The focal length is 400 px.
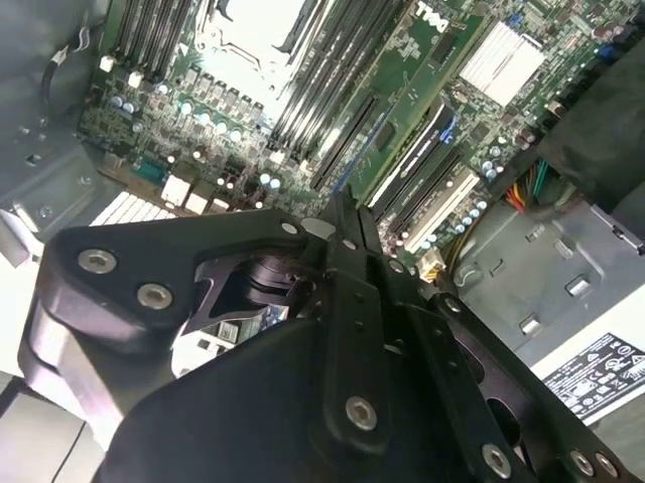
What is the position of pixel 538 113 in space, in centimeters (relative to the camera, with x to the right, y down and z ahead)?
(16.6, -9.5, 30.1)

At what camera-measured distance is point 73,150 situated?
0.267 m

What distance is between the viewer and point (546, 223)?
284 mm

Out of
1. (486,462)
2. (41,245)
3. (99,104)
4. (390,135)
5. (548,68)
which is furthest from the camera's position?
(99,104)

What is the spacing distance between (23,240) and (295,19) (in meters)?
0.212

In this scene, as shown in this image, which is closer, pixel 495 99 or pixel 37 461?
pixel 495 99

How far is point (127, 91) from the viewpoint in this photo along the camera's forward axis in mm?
299

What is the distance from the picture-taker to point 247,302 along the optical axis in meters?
0.111

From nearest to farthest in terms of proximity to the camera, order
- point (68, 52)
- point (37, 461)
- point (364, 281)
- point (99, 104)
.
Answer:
point (364, 281) < point (68, 52) < point (99, 104) < point (37, 461)

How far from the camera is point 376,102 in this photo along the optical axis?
294 mm

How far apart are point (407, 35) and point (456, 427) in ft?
0.888

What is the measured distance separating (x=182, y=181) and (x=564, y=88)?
0.294 meters

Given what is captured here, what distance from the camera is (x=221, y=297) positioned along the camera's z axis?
0.107m

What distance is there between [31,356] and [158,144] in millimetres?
273

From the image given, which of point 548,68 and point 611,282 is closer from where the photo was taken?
point 611,282

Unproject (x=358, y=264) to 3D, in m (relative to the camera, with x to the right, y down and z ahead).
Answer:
(0.011, 0.008, 0.120)

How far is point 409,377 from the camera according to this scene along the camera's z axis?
8.9 centimetres

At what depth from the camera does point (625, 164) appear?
0.721ft

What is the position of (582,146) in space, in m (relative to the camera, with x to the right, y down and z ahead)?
(0.166, -0.059, 0.251)

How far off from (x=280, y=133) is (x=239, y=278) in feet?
0.725

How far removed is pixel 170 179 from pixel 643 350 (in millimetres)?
333

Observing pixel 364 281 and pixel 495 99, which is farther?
pixel 495 99

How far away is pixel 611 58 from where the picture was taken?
0.278 m
